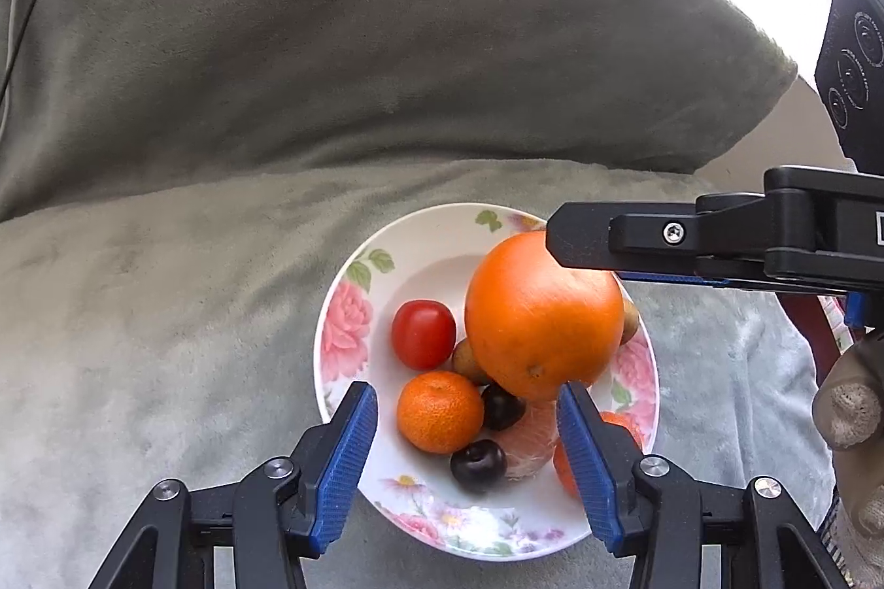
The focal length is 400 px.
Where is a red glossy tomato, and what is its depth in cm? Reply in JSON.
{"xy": [423, 333], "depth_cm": 17.6}
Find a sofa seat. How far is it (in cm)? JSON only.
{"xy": [149, 342], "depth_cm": 14.9}
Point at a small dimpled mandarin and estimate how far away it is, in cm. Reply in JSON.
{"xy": [439, 411], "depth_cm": 15.6}
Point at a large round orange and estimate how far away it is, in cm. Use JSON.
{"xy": [542, 319], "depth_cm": 14.4}
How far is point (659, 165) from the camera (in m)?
0.374
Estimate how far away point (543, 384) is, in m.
0.150
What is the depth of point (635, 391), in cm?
20.4
